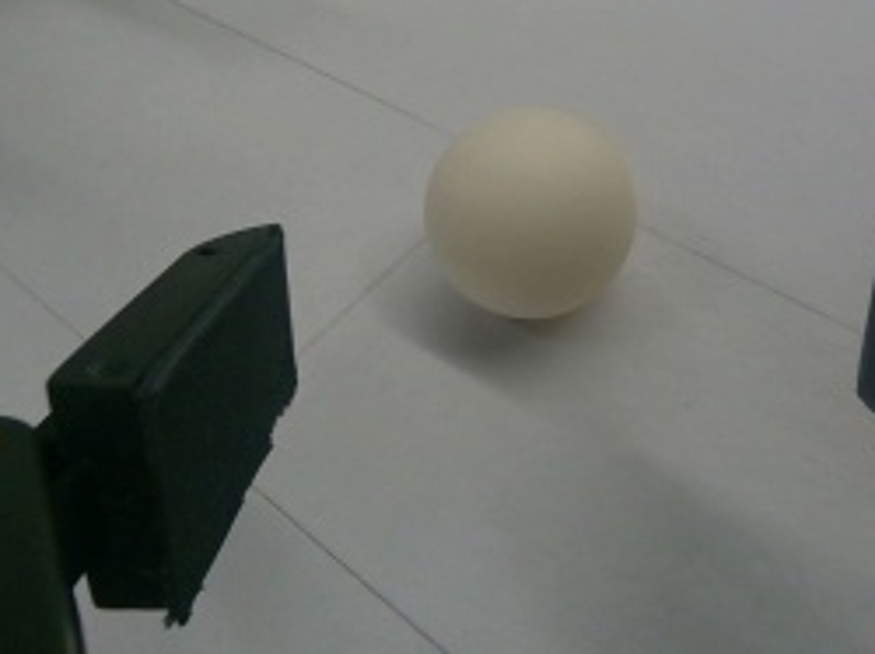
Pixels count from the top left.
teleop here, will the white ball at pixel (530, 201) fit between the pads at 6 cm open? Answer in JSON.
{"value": true}

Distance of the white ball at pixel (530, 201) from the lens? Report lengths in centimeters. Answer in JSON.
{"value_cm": 12.7}

